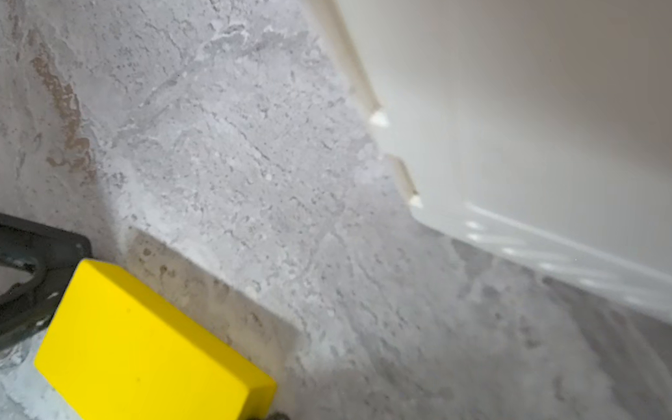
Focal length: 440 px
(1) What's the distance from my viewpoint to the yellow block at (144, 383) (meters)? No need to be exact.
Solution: Around 0.09m
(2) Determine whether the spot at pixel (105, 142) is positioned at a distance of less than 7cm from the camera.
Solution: No
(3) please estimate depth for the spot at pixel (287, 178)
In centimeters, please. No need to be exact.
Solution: Around 12cm
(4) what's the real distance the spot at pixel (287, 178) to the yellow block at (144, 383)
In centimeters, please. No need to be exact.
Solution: Around 6cm
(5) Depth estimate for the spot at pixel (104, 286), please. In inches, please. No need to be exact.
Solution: Around 4in
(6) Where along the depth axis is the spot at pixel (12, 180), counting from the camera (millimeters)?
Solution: Around 150mm
